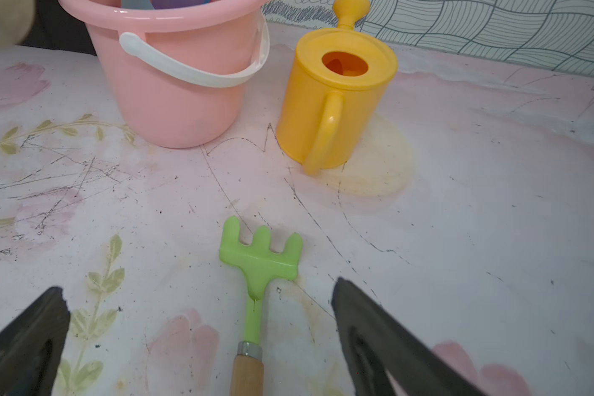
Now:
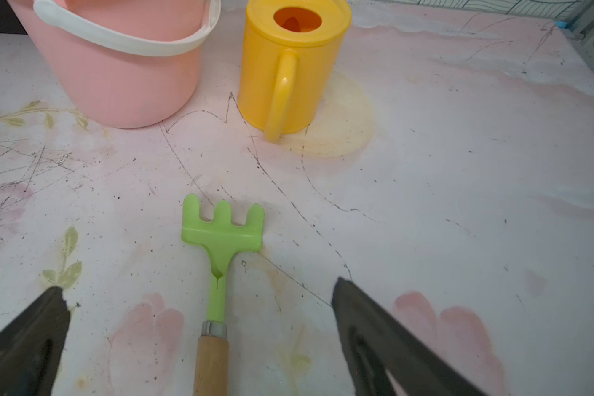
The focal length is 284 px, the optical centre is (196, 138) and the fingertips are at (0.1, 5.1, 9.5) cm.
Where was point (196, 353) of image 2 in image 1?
[231, 371]
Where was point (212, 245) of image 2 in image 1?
[249, 268]
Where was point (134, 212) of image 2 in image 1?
[175, 227]
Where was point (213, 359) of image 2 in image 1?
[249, 379]
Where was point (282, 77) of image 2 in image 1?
[329, 116]
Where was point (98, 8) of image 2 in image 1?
[168, 42]
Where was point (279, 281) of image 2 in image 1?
[314, 313]
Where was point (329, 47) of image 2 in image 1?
[374, 92]
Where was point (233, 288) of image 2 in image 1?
[268, 313]
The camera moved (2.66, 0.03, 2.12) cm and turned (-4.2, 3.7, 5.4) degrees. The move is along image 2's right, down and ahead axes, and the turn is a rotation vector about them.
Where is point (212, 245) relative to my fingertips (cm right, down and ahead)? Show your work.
In image 1: (249, 268)
Lens distortion: small
Without the rotation = (249, 268) rotated by (4.2, -3.7, -5.4) degrees = (239, 238)
Disparity in x = 239 − 212 = 27 px
Pixels from centre = 239 − 196 = 43 px
Depth = (focal length × move right − pixels from centre × move ahead) ÷ disparity = (284 × 2.66 − 43 × 2.12) ÷ 27 = (755.44 − 91.16) ÷ 27 = 664.28 ÷ 27 = 24.6 cm
Right of the camera ≈ 1.4 cm
Down from the camera ≈ 8.6 cm
Offset = (right, down, depth) − fingertips = (1.4, 8.6, 24.6) − (0.1, 5.1, 9.5) = (1.3, 3.5, 15.1) cm
Between the fingers? no
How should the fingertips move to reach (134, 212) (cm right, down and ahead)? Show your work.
In image 1: (175, 227)
Lens distortion: small
Without the rotation = (175, 227) rotated by (4.2, -3.7, -5.4) degrees = (164, 207)
Disparity in x = 164 − 134 = 30 px
Pixels from centre = 164 − 196 = -32 px
Depth = (focal length × move right − pixels from centre × move ahead) ÷ disparity = (284 × 2.66 − (-32) × 2.12) ÷ 30 = (755.44 − (-67.84)) ÷ 30 = 823.28 ÷ 30 = 27.4 cm
Right of the camera ≈ -6.0 cm
Down from the camera ≈ 6.6 cm
Offset = (right, down, depth) − fingertips = (-6.0, 6.6, 27.4) − (0.1, 5.1, 9.5) = (-6.1, 1.5, 17.9) cm
Between the fingers? no
